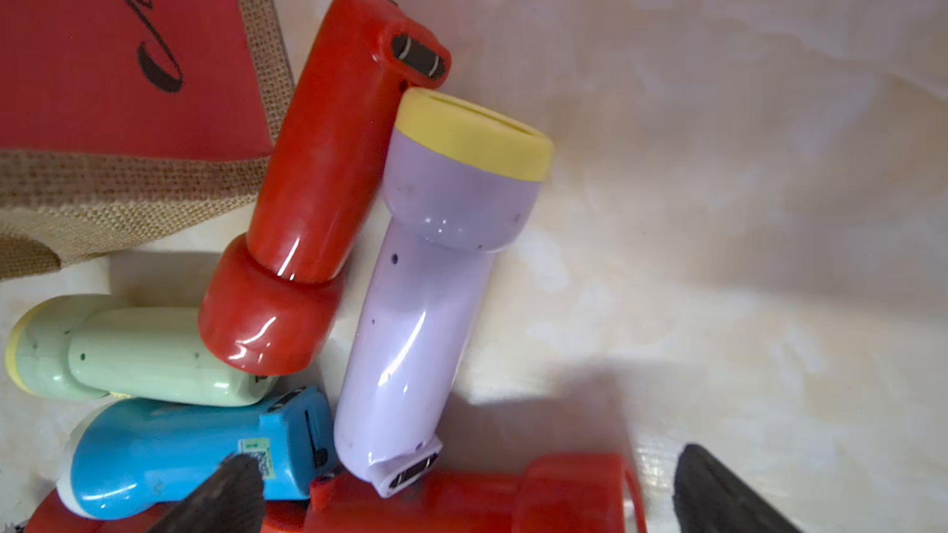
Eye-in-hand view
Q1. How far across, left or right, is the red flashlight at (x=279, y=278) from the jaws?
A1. Left: 6.5 centimeters

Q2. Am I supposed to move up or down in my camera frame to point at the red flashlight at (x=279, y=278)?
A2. Up

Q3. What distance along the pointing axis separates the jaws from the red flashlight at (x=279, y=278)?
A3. 5.9 centimeters

